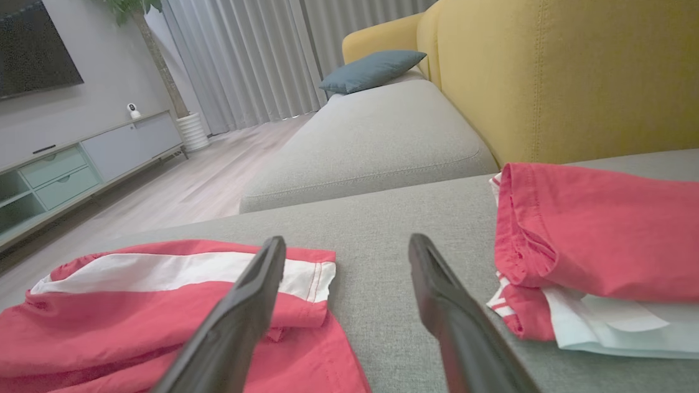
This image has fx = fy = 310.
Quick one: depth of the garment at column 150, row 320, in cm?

21.0 centimeters.

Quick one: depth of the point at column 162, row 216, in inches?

68.0 inches.

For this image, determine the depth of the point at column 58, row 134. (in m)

2.200 meters.

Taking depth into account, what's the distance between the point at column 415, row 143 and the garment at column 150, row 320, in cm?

55.2 centimeters.

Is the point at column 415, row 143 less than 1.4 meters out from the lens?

Yes.

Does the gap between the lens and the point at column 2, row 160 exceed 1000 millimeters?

Yes.

